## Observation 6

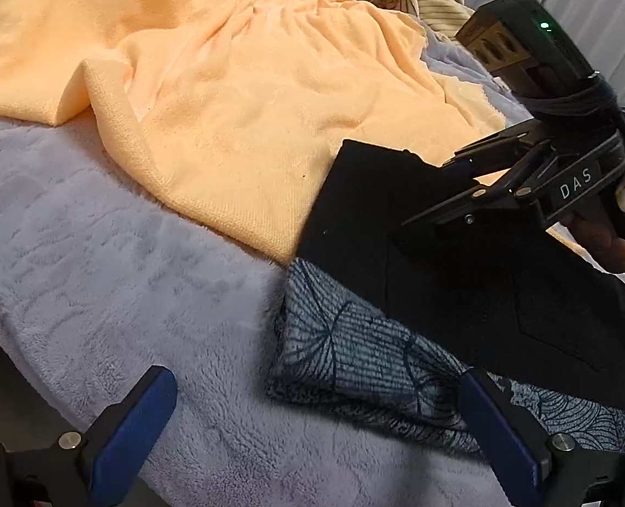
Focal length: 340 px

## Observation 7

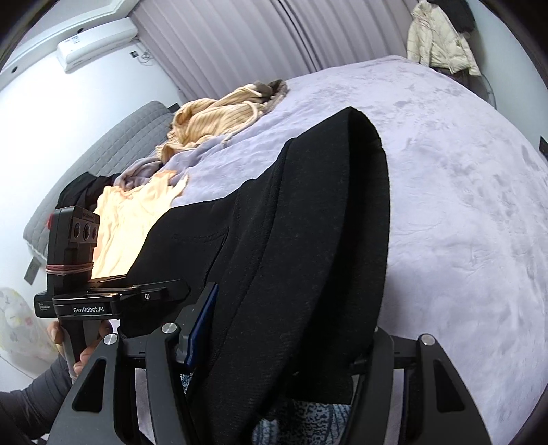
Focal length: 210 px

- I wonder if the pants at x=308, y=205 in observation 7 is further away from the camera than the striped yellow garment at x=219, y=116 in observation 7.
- No.
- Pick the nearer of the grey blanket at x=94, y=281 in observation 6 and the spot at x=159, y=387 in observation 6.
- The spot at x=159, y=387 in observation 6.
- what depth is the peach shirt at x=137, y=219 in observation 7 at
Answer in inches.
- Approximately 26.0in.
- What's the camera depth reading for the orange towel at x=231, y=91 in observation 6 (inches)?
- Approximately 8.5in.
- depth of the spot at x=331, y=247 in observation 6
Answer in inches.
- Approximately 5.4in.
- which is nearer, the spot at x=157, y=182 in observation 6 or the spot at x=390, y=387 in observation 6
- The spot at x=390, y=387 in observation 6.
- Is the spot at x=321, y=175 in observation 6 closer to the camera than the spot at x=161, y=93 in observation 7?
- Yes.
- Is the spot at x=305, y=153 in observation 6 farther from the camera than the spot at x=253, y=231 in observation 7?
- Yes.
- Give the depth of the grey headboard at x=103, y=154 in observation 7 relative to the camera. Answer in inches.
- Approximately 43.0in.
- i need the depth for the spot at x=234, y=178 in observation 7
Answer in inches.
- Approximately 19.7in.
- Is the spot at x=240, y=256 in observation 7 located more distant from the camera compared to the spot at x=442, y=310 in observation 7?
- No.
